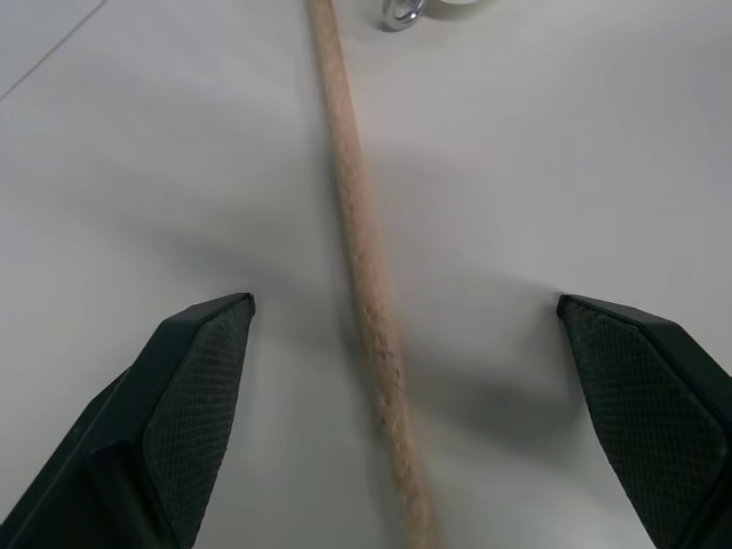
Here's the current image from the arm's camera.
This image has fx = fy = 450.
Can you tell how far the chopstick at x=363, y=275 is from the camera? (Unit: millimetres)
I'd estimate 108 mm.
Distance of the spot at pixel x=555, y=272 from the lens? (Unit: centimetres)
About 10.6 cm.
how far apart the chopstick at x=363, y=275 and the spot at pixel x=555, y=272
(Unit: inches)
Around 1.8 in, point to point.
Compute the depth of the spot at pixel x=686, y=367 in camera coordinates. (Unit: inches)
I'd say 2.5 in.
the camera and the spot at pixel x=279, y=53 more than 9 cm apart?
Yes.
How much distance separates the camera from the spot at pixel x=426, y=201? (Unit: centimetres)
Around 11.3 cm.
